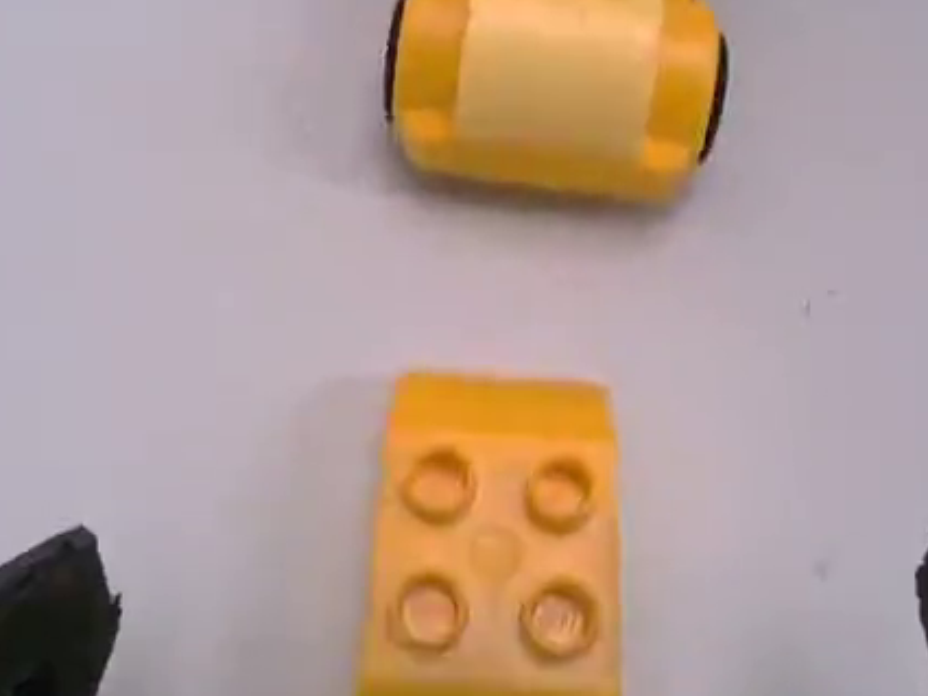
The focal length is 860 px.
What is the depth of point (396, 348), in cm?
14.8
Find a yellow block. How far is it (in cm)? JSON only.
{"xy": [492, 627], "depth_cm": 10.3}
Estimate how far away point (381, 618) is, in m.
0.103
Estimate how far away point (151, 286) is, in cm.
15.0
